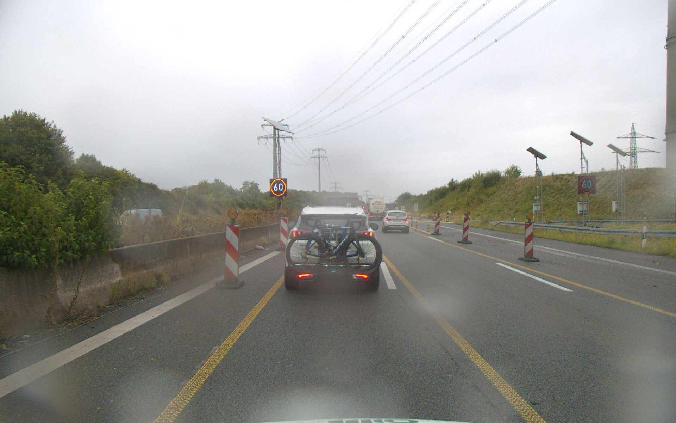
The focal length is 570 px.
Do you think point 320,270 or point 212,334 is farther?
point 320,270

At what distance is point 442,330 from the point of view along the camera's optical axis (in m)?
7.35

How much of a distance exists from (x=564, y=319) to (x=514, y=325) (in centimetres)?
100

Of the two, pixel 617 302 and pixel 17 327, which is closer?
pixel 17 327

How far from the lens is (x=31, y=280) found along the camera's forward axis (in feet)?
23.2

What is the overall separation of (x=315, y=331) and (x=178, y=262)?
426 centimetres

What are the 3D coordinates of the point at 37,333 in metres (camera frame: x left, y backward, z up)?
(3.65, -6.78, -1.42)

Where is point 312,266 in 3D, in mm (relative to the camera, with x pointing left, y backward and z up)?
(535, -9724, -954)

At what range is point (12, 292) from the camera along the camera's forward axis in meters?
6.70

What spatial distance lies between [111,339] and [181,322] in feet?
3.88

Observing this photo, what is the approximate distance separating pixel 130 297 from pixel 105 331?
2625 millimetres

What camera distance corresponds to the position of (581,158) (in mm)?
37058

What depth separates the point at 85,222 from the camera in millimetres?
8193

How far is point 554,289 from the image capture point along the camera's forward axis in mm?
11343

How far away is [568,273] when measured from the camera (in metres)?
14.4

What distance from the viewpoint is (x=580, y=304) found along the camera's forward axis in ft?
31.2

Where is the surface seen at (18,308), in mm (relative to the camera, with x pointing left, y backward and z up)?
(3870, -6776, -1143)

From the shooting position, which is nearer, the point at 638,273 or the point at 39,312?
the point at 39,312

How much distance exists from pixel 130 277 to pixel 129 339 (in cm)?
323

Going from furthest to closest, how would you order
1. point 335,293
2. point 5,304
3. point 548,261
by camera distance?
point 548,261
point 335,293
point 5,304

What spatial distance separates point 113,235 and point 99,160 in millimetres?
75005

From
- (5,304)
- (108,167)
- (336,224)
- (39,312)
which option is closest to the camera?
(5,304)

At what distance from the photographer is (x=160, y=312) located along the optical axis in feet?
27.5
